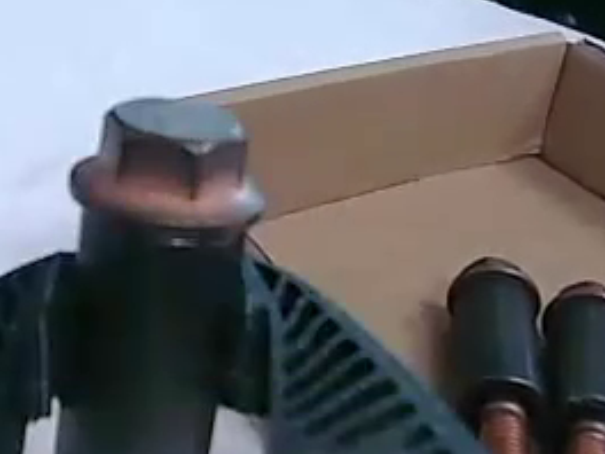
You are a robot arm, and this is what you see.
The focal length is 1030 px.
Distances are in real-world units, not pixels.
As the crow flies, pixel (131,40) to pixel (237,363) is 0.27 metres.
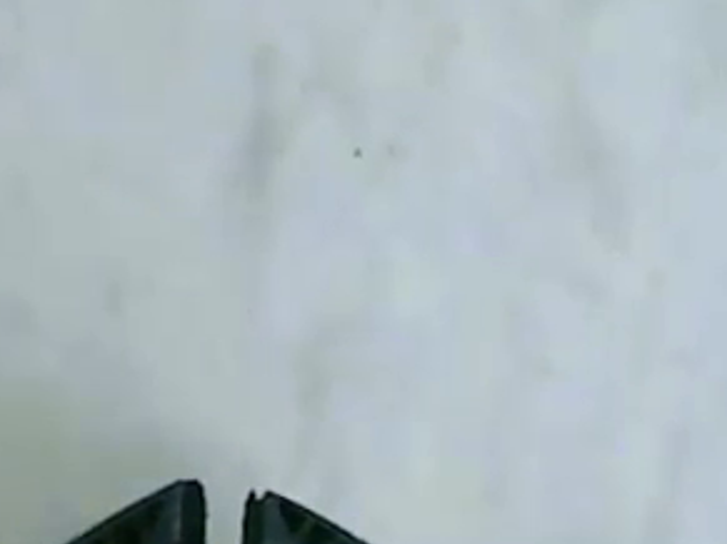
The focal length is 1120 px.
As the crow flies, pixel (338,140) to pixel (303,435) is 0.04 metres.
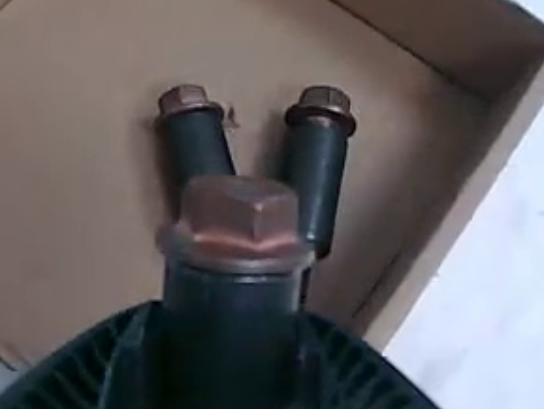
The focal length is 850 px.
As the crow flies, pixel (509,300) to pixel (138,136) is 0.12 metres.
